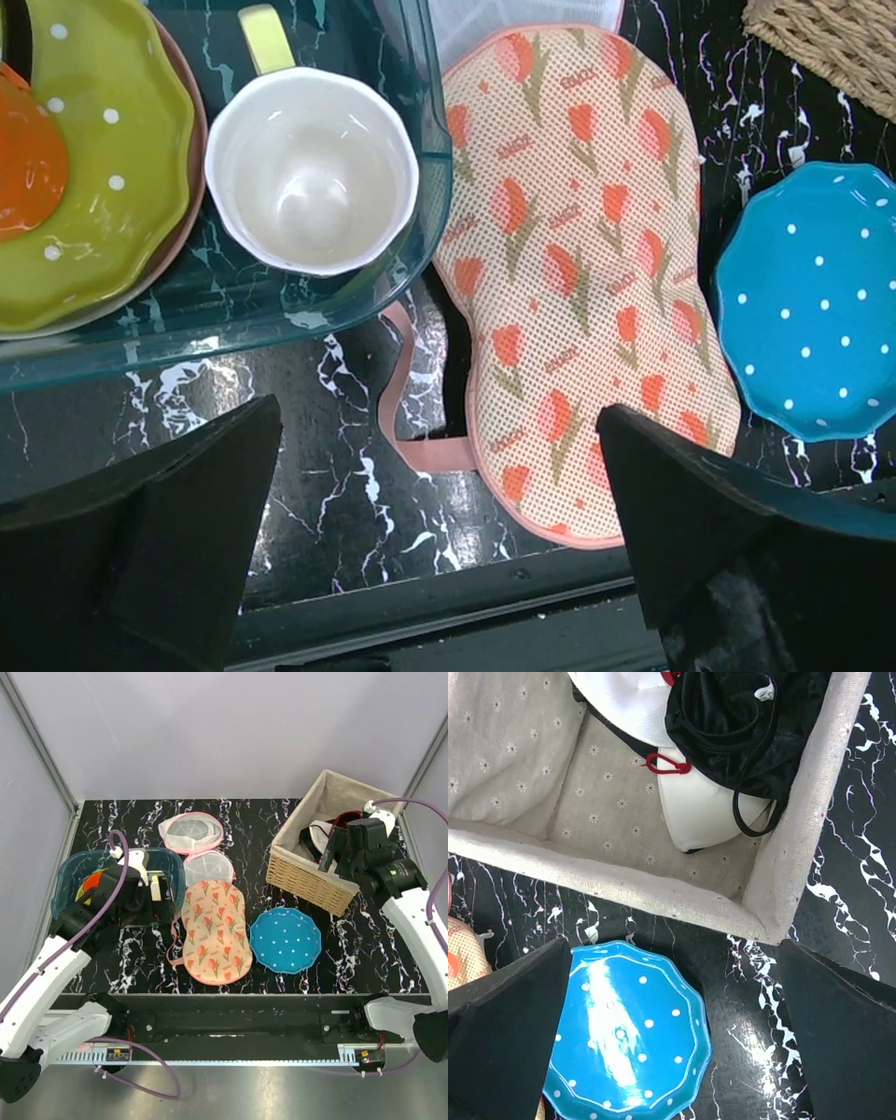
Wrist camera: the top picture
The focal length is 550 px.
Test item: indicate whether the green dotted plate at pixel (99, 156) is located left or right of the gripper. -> left
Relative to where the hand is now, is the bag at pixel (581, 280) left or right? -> right
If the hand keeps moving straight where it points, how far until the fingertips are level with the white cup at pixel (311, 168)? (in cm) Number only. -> 11.3
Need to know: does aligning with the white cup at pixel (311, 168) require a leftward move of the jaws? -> Yes.
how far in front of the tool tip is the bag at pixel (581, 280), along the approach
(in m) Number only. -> 0.150
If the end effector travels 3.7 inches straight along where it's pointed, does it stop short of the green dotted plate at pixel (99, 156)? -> Yes.
